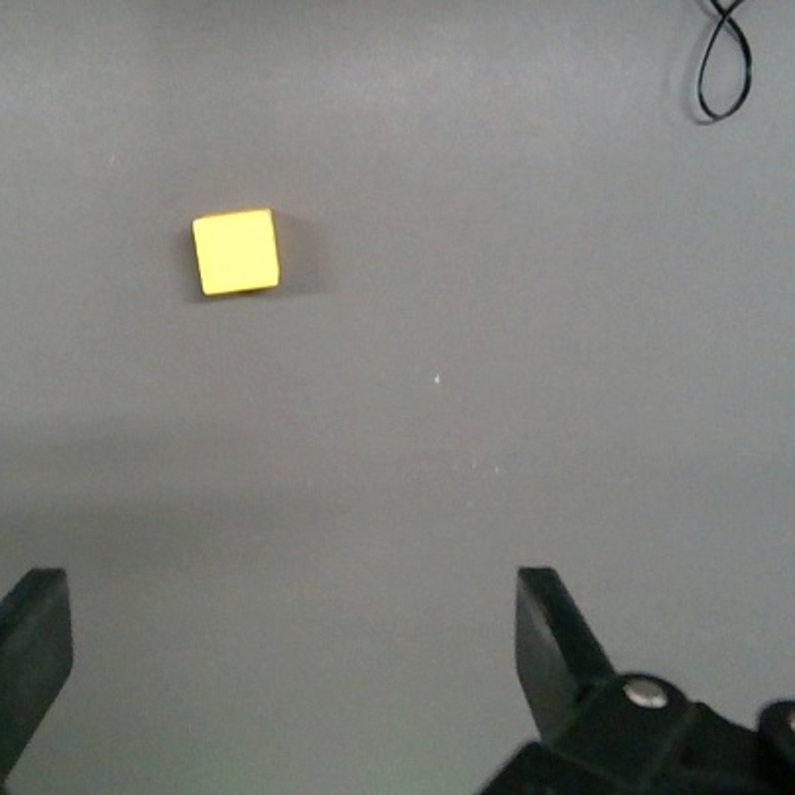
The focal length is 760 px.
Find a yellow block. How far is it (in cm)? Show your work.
Location: (237, 252)
Edge pixels: (196, 257), (276, 246)
Size in pixels = √((276 - 196)² + (257 - 246)²) = 81 px
Real size ≈ 5.4 cm
Distance = focal length × real size / size in pixels = 760 × 5.4 / 81 = 50.7 cm
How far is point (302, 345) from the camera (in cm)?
56.9
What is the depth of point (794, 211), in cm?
57.0
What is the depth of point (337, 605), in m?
0.61
